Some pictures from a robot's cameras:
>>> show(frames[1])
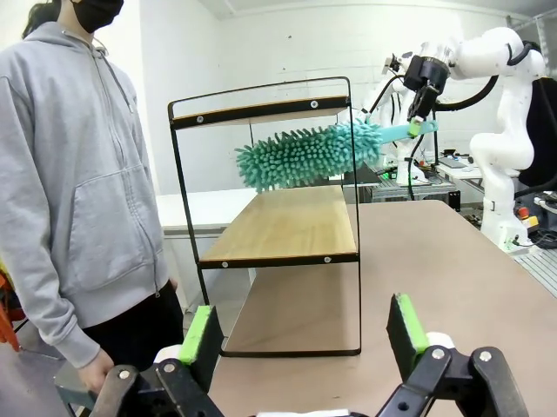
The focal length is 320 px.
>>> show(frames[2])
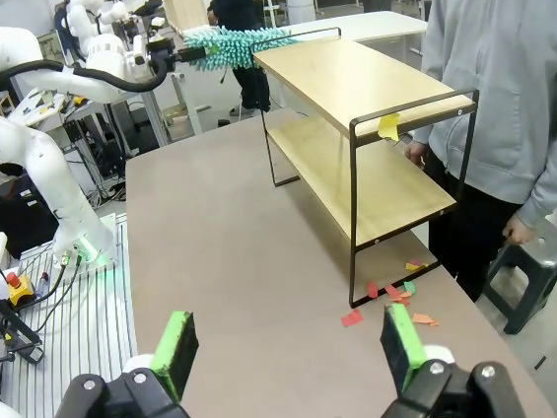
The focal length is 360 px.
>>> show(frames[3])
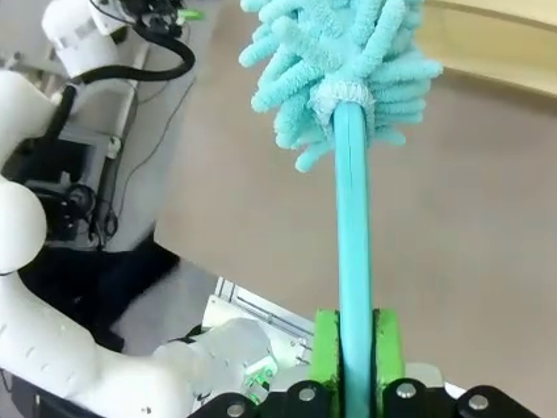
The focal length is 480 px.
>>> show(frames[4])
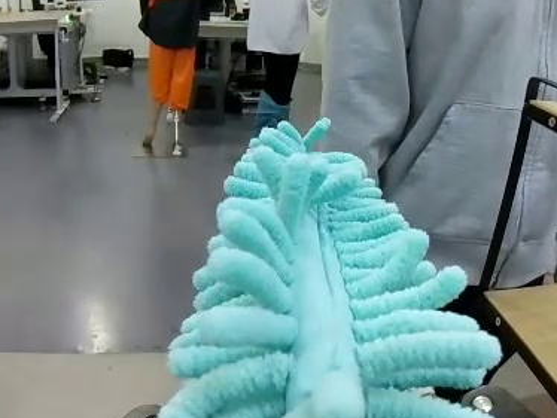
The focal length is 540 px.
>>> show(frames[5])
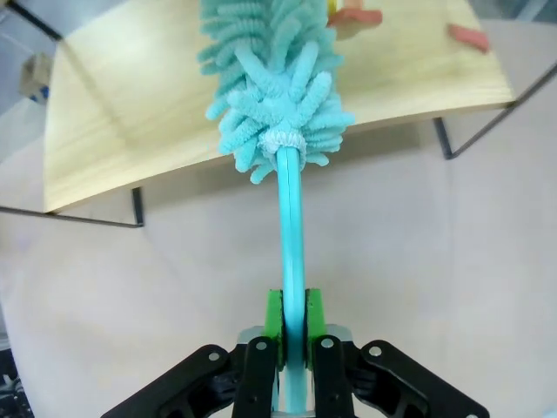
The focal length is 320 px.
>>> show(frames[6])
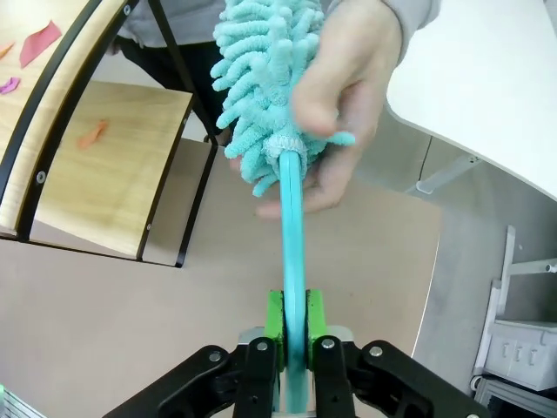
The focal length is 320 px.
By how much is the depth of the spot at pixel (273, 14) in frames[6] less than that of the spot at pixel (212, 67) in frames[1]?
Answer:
298.1 cm
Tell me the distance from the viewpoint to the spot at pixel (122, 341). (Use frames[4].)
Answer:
roughly 190.2 cm
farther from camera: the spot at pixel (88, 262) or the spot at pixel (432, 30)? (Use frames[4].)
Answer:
the spot at pixel (88, 262)
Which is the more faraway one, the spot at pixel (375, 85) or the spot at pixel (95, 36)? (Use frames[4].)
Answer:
the spot at pixel (95, 36)
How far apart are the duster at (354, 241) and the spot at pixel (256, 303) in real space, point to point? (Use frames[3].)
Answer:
roughly 86.7 cm
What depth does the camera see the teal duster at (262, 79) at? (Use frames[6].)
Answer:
roughly 13.8 cm
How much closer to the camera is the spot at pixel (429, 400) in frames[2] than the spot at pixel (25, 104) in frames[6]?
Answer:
4.6 cm
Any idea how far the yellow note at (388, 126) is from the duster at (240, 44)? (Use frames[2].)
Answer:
roughly 59.0 cm
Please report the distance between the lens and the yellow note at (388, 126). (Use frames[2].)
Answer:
roughly 39.1 cm
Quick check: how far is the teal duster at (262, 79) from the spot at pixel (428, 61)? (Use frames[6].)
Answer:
roughly 61.1 cm
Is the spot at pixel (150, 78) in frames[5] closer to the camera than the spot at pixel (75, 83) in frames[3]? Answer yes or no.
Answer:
yes
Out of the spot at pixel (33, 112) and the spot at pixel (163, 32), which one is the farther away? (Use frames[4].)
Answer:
the spot at pixel (33, 112)
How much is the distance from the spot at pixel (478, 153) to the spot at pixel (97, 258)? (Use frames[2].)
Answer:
roughly 105.0 cm
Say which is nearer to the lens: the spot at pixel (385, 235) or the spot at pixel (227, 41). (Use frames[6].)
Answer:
the spot at pixel (227, 41)
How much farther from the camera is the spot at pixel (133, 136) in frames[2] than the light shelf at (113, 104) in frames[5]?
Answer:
226.1 cm
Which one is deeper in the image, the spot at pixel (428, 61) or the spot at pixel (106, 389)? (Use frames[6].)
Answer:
the spot at pixel (428, 61)
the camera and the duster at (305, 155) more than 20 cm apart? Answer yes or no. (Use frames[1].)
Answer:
yes
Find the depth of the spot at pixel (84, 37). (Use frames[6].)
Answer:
roughly 15.2 cm
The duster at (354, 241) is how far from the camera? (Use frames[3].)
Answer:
roughly 13.1 cm
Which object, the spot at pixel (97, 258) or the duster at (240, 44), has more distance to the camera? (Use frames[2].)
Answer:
the spot at pixel (97, 258)
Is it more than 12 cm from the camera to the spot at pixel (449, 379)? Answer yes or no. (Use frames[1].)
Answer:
no
